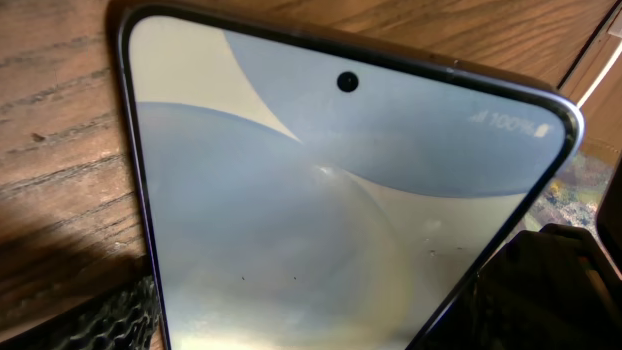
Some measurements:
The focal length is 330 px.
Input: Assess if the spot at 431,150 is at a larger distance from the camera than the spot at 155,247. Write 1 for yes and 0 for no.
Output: 0
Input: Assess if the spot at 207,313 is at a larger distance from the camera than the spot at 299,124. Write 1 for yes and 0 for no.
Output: 1
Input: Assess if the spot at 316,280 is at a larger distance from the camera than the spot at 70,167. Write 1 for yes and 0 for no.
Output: 1
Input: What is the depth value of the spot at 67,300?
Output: Approx. 80 mm
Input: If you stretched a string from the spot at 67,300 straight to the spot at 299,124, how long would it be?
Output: Approx. 74 mm
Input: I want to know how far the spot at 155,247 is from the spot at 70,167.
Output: Approx. 30 mm
